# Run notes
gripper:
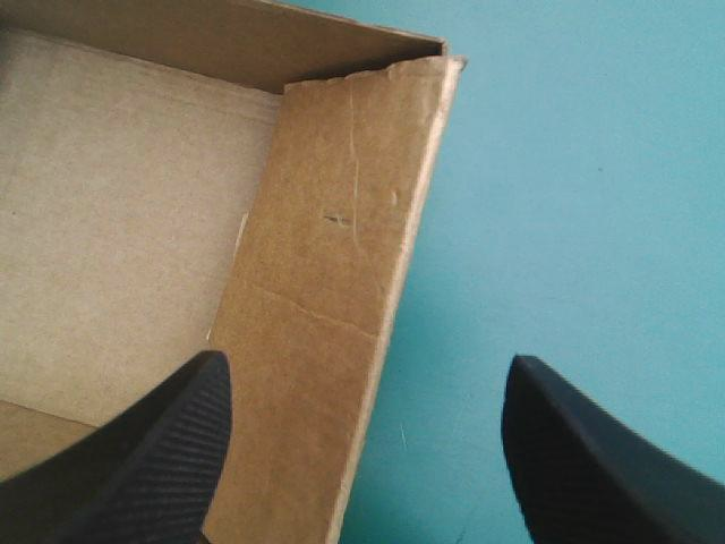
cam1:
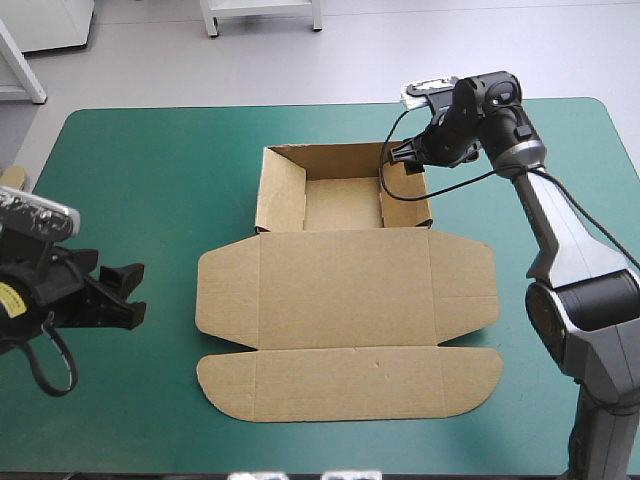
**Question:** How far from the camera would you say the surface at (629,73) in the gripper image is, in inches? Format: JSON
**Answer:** {"value_in": 10.8}

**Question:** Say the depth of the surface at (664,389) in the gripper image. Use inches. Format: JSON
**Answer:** {"value_in": 10.2}

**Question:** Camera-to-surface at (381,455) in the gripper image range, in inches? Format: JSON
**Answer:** {"value_in": 10.4}

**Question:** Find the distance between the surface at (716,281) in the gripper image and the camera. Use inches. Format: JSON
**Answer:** {"value_in": 10.4}

